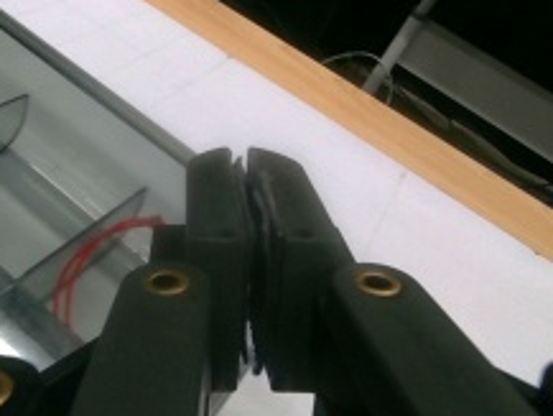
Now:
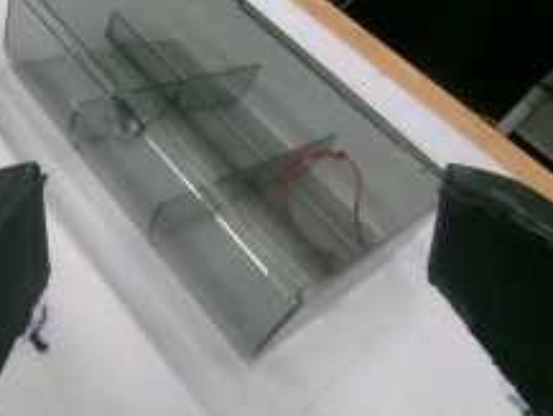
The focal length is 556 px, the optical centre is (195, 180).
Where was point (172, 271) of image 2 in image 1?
out of view
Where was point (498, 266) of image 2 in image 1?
on the gripper
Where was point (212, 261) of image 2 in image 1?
out of view
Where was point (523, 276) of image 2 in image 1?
on the gripper
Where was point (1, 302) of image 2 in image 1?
on the gripper
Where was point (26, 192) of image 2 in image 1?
on the gripper
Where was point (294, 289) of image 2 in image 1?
out of view
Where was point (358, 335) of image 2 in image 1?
out of view
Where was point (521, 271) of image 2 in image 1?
on the gripper
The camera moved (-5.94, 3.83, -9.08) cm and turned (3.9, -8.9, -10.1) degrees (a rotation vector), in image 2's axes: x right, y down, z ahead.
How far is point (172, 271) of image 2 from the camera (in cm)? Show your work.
Match in image 1: out of view, so can't triangulate
Depth ≈ 21.9 cm
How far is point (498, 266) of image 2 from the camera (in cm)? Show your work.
Match in image 1: it moves with the camera, so can't triangulate
Depth ≈ 8.3 cm
